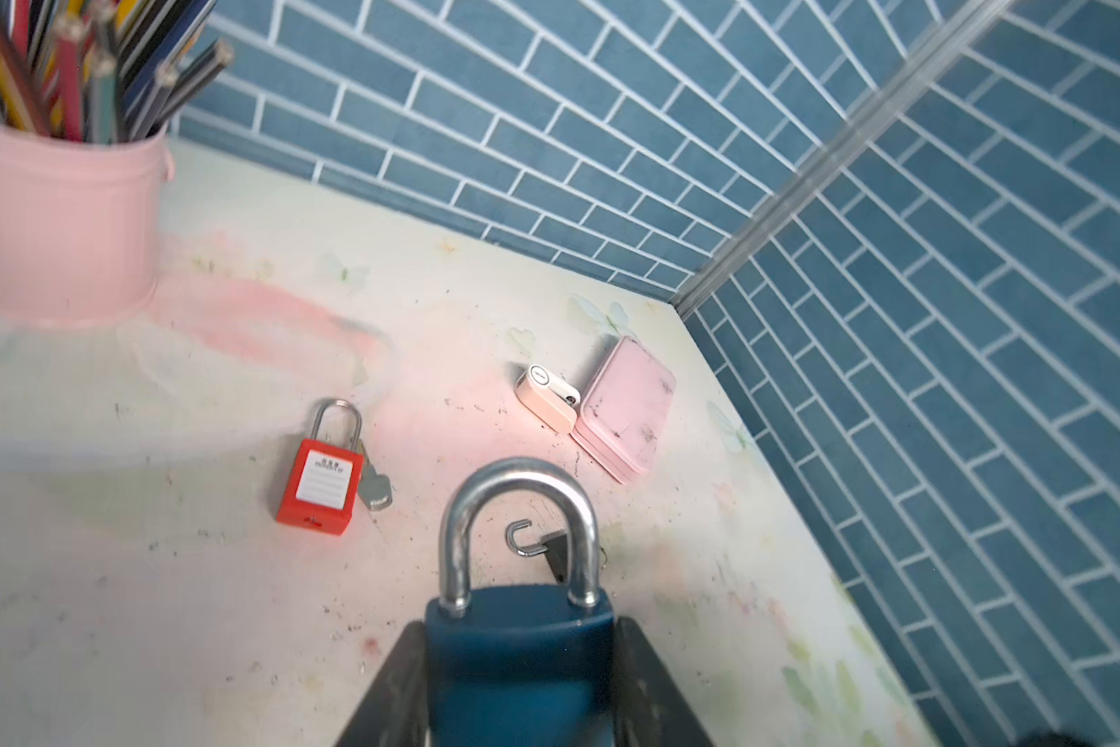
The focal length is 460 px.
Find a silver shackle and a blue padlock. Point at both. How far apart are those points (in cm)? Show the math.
Silver shackle: at (567, 499), depth ~ 9.0 cm
Blue padlock: at (517, 642), depth ~ 8.4 cm
Offset in the image plane ~ 2.4 cm
Depth offset = 9.0 - 8.4 = 0.6 cm
Total distance = sqrt(offset in the image plane**2 + depth offset**2) = sqrt(2.4**2 + 0.6**2) = 2.5 cm
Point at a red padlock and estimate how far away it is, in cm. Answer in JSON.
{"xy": [321, 484], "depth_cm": 27.9}
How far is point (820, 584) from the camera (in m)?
0.55
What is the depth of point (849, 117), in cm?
66.2
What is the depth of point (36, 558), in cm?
21.0
